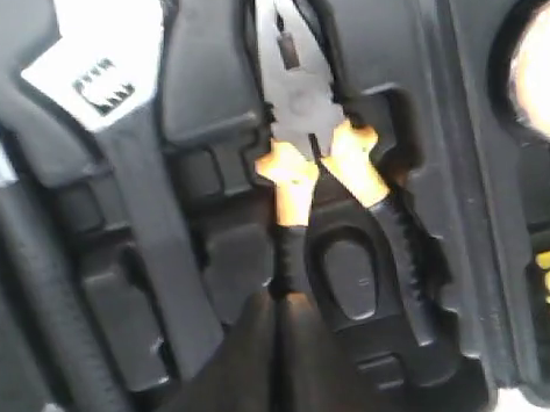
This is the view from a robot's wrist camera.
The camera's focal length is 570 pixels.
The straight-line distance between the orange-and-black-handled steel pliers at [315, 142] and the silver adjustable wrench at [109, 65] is 0.07 m.
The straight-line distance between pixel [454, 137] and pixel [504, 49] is 0.03 m.
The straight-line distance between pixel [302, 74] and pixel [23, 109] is 0.09 m.
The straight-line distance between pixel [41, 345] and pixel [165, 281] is 0.05 m.
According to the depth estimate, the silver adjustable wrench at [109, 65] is 0.18 m from the camera.
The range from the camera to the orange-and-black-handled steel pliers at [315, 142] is 0.20 m.
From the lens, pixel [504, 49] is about 0.19 m away.
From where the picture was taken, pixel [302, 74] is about 0.20 m away.
